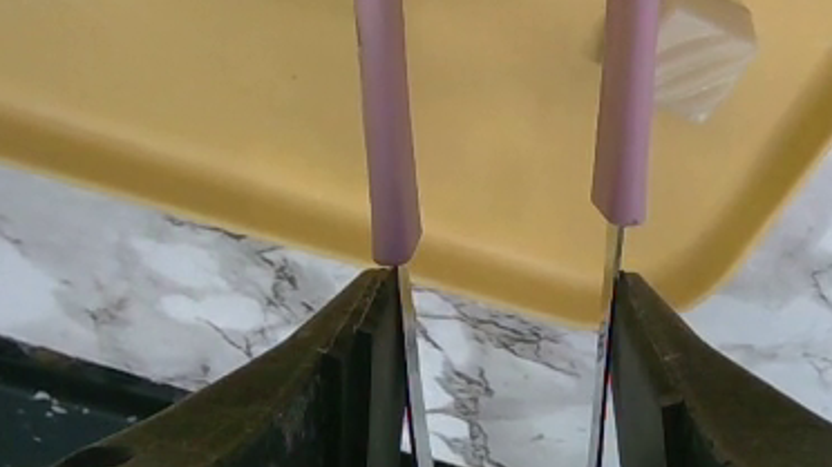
Input: If the yellow tray at (171, 70) were shoved to the right across the picture, would it head toward the middle or the edge?
Output: The middle
Input: To move the yellow tray at (171, 70) toward the middle of the image, do I slide it left or right?
Output: Right
